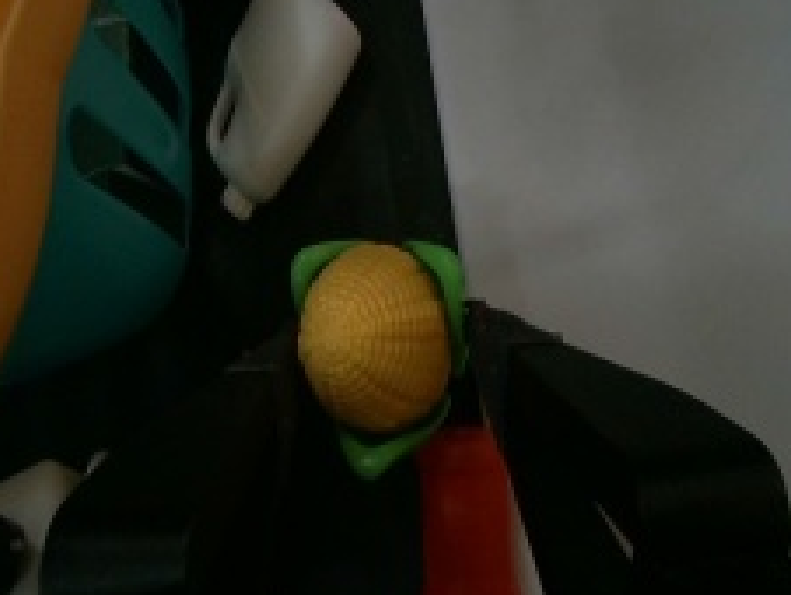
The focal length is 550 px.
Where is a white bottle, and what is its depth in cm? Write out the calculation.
Position in the image: (292, 54)
Edges: (224, 74), (325, 122)
Span in pixels = √((325 - 224)² + (122 - 74)²) = 112 px
Actual span ≈ 4.0 cm
Distance from the camera = focal length × actual span / span in pixels = 550 × 4.0 / 112 = 19.6 cm
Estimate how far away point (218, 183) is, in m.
0.217
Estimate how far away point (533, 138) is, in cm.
18.9
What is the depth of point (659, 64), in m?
0.181
